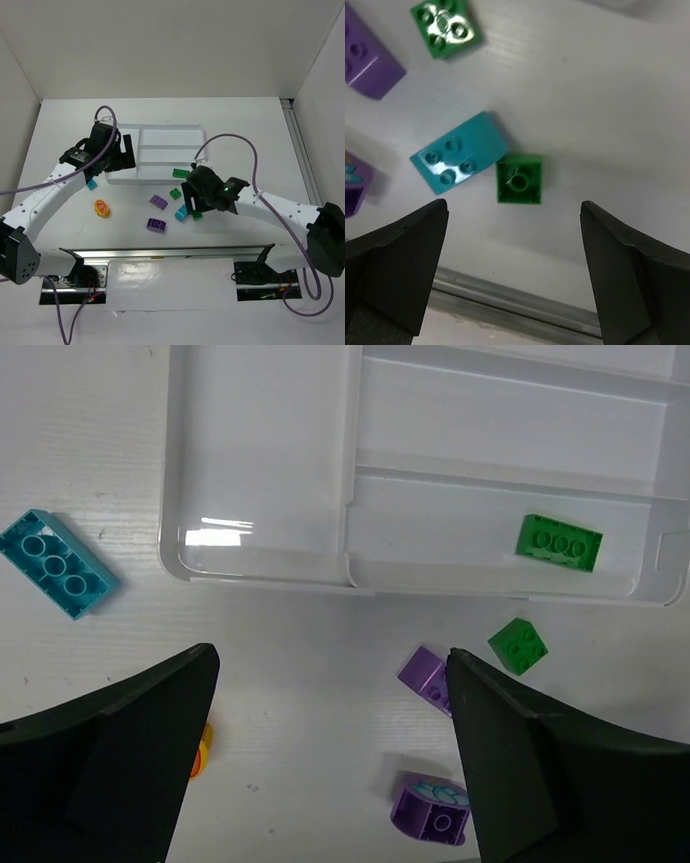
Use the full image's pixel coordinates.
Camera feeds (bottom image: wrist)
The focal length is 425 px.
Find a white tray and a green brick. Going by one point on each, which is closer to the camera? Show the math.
White tray: pixel (259, 474), depth: about 28.7 cm
Green brick: pixel (557, 544), depth: about 32.5 cm
Depths: 28.7 < 32.5
Closer: white tray
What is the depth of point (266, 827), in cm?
32.9
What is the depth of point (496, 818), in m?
0.10
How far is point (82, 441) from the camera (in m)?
0.27
